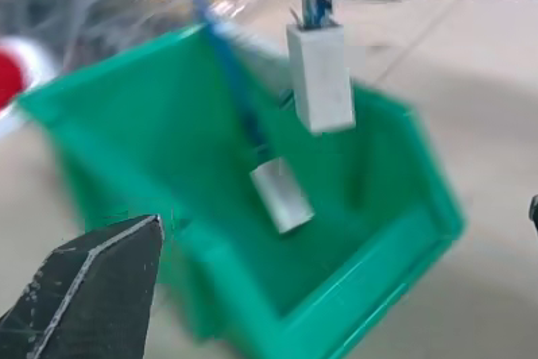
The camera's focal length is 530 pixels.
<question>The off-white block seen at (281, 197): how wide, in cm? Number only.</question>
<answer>1.9</answer>
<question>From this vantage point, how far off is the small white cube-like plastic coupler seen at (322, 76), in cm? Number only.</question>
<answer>18.1</answer>
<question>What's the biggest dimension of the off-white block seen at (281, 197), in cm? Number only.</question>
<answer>3.8</answer>
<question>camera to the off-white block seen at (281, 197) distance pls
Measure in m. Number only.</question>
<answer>0.274</answer>
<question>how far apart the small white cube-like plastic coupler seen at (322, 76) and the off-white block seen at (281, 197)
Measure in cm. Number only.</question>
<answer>10.3</answer>
